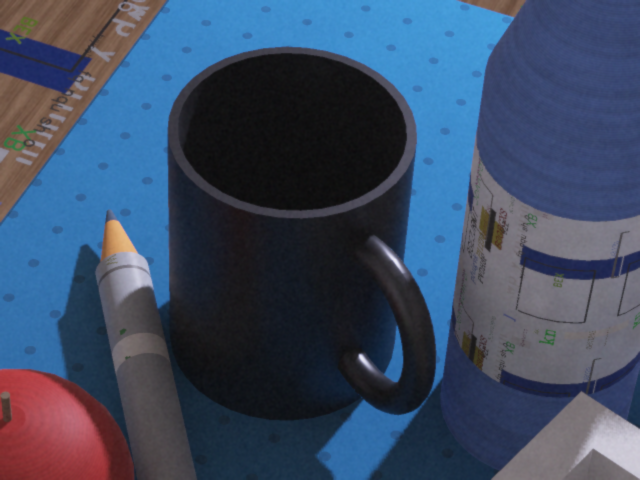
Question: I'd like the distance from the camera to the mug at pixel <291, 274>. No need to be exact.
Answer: Around 60 centimeters.

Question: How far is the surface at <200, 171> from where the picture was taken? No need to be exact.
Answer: Around 65 centimeters.

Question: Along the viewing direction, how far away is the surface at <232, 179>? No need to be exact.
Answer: Around 66 centimeters.

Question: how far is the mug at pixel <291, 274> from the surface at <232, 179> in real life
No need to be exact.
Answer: Around 7 centimeters.

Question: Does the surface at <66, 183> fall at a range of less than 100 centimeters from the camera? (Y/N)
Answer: Y.

